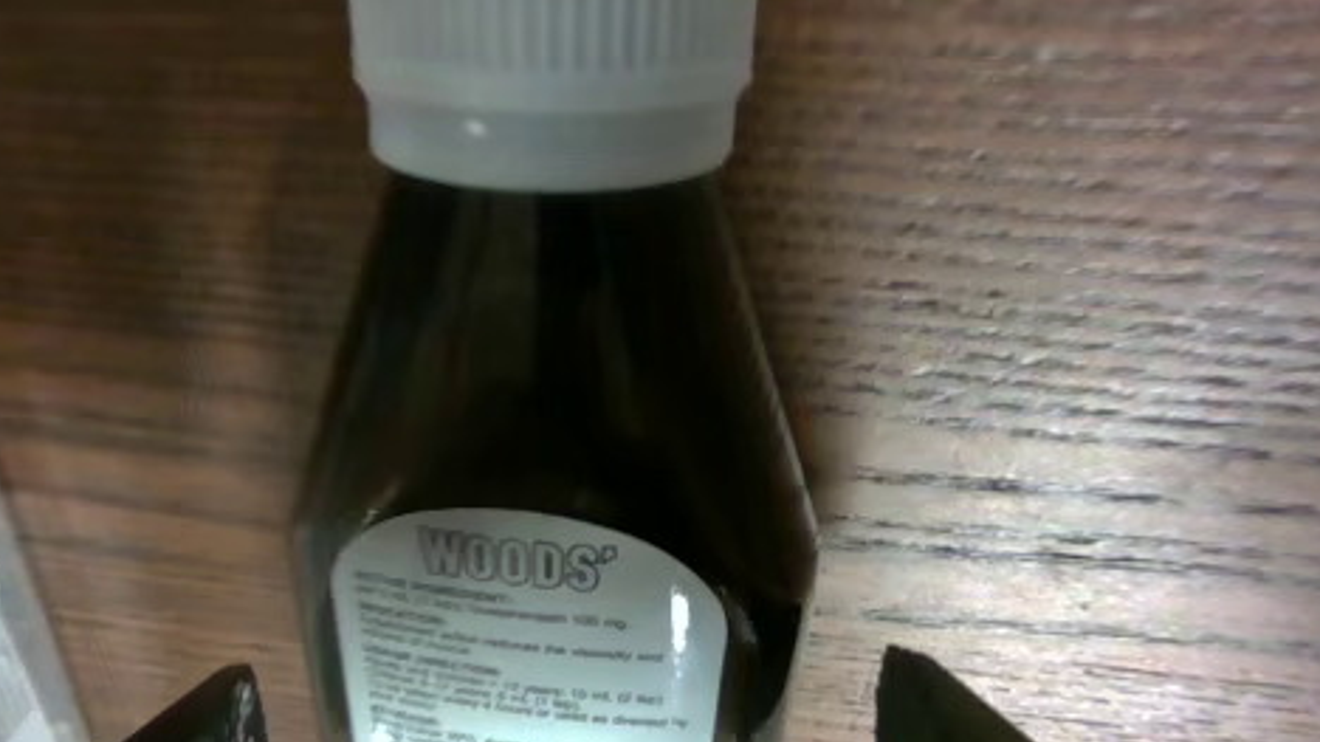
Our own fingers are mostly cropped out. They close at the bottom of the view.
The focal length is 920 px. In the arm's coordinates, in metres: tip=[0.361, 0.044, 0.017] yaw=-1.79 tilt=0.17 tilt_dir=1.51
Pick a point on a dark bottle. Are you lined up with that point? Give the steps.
Dark bottle: at (557, 512)
Going straight down, the gripper lands at: (531, 716)
Error right in the image: about 0.003 m
Error up in the image: about 0.031 m
Image right, in the arm's axes = (cos(yaw), sin(yaw)) = (cos(-1.79), sin(-1.79)) = (-0.217, -0.976)
Image up, in the arm's axes = (-sin(yaw), cos(yaw)) = (0.976, -0.217)
Move = error right * image right + error up * image up = 0.003 * (-0.217, -0.976) + 0.031 * (0.976, -0.217) = (0.030, -0.010) m
Target = tip + move = (0.361, 0.044) + (0.030, -0.010) = (0.391, 0.034) m
Distance to move = sqrt(0.030^2 + (-0.010)^2) = 0.032 m
Lined up (within 0.02 m)? 0.032 >= 0.02, so no
